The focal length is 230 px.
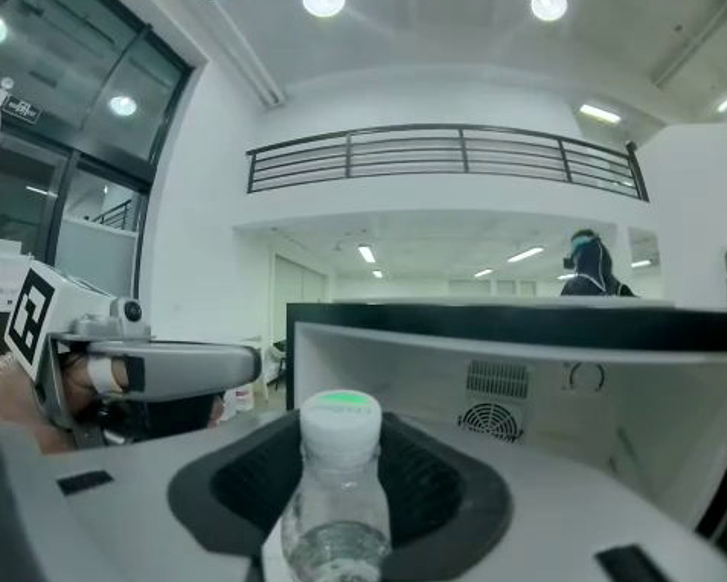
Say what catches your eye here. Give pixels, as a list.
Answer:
- clear bottle (339,527)

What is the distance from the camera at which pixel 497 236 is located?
147.48 inches

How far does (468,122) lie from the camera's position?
9.220 feet

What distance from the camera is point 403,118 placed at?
9.635ft

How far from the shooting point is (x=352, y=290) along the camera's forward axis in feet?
24.728

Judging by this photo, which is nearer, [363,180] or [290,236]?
[363,180]

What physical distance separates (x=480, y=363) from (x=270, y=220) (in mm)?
3114

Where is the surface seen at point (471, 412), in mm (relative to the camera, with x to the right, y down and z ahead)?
(174, 190, 321)

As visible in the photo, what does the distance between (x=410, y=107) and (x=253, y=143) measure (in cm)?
260.2

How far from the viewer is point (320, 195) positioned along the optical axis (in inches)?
109.83

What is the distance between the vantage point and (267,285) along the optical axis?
13.058 feet

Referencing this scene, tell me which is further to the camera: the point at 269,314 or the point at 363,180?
the point at 269,314

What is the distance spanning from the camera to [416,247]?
464.6 cm

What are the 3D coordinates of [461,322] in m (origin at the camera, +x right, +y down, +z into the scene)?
(0.068, 0.021, 0.153)

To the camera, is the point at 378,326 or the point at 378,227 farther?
the point at 378,227

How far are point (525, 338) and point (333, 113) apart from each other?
13.637 feet

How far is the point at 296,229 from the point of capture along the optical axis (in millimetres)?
4027

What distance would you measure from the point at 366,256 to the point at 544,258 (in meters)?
4.213
